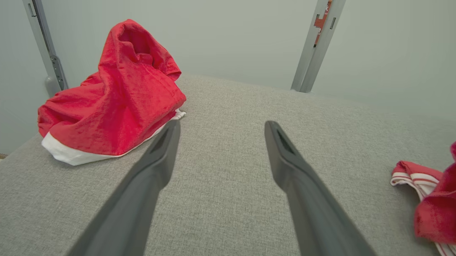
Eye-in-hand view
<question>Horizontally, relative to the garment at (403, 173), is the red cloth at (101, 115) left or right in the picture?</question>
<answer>Left.</answer>
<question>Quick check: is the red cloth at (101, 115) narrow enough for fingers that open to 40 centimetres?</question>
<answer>Yes.</answer>
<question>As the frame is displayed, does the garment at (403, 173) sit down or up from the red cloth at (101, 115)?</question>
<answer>Down.</answer>
